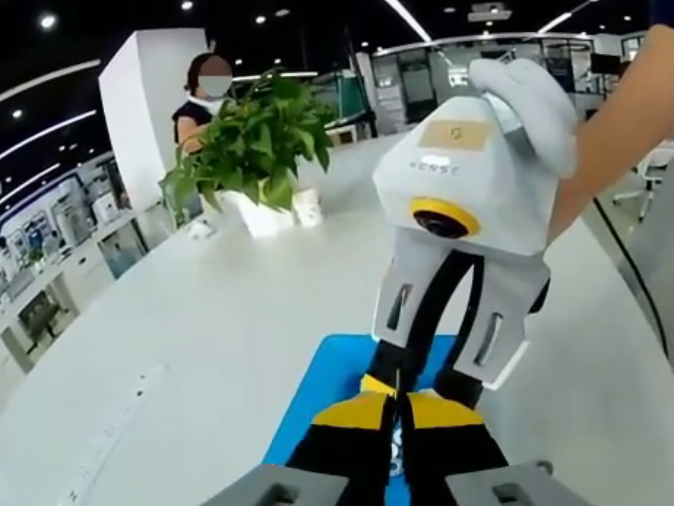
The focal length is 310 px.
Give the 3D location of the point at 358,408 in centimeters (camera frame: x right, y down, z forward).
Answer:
(0.6, 5.3, 9.7)

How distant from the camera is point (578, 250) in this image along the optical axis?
1.049 ft

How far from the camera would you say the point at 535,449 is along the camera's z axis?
0.15m

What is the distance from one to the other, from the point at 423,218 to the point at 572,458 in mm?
200

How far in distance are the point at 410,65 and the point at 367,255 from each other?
17.953 ft

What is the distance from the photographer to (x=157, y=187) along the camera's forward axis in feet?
8.85

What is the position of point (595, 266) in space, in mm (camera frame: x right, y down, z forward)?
(313, 17, 280)

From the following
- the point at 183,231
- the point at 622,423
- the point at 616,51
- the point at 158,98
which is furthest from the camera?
the point at 616,51

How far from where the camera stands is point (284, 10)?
10.187 feet

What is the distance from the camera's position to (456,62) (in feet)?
14.29

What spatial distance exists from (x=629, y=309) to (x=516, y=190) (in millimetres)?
276

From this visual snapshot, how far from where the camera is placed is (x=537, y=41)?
3.63m

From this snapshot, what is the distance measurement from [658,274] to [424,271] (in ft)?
0.98

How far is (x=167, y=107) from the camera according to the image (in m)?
2.53

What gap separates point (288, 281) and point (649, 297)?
0.49m

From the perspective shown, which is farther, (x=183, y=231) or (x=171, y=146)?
(x=171, y=146)

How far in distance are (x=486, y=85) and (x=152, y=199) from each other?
3.38 meters

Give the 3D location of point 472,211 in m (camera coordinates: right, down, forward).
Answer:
(0.046, -0.014, 0.097)

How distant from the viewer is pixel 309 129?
0.56 meters

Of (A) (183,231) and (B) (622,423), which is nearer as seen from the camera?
(B) (622,423)

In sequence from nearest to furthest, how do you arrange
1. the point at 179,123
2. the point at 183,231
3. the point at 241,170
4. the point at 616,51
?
1. the point at 241,170
2. the point at 183,231
3. the point at 179,123
4. the point at 616,51

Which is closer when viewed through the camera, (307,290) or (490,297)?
(490,297)

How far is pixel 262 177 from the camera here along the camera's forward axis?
1.894 feet
